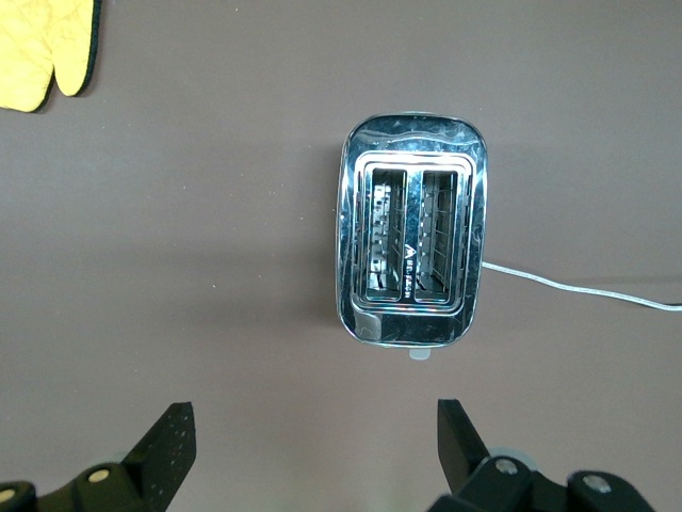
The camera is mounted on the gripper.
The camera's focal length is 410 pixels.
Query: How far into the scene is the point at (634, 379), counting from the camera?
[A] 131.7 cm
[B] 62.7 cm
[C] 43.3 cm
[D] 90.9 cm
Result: B
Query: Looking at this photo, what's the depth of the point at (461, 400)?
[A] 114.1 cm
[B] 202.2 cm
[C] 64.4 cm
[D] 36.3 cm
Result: C
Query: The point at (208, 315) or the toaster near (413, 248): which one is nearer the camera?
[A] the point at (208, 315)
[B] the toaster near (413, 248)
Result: B
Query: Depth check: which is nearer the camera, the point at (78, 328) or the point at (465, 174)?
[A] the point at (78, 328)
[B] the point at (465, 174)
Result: B
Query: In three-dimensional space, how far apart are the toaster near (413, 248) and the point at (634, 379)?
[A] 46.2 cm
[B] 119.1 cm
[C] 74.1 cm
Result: A
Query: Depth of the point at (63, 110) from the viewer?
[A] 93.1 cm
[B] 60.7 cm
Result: B
